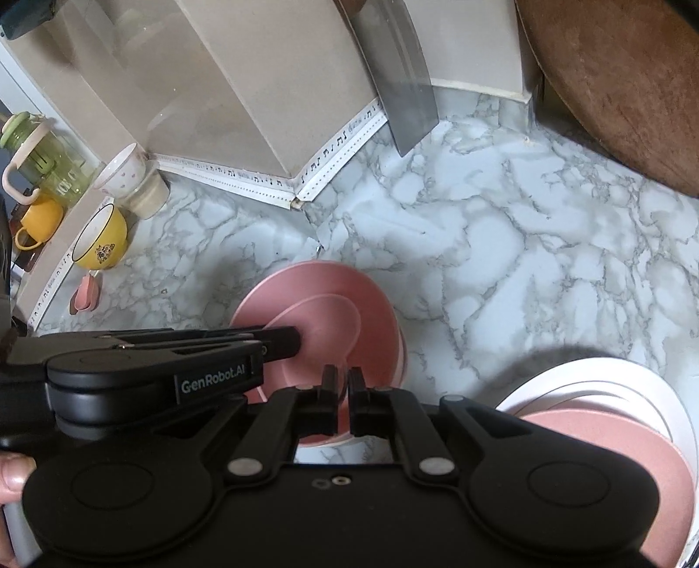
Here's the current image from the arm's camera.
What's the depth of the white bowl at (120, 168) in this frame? Approximately 42.5 centimetres
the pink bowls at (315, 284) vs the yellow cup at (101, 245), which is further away The yellow cup
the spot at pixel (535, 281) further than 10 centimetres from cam Yes
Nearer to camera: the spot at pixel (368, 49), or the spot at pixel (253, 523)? The spot at pixel (253, 523)
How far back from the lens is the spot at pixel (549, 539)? Approximately 3.2 centimetres
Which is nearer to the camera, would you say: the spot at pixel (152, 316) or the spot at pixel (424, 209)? The spot at pixel (424, 209)
